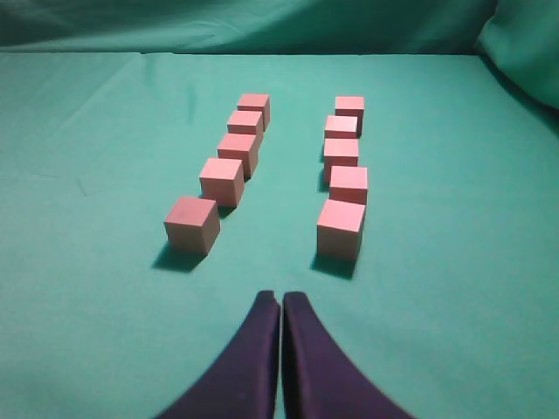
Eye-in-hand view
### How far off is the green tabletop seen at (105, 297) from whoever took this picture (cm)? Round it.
29 cm

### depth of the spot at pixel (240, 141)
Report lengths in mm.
400 mm

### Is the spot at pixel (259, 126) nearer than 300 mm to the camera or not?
nope

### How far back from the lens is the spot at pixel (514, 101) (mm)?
502 mm

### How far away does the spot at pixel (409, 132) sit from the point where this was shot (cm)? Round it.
46 cm

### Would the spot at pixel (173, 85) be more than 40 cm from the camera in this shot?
yep

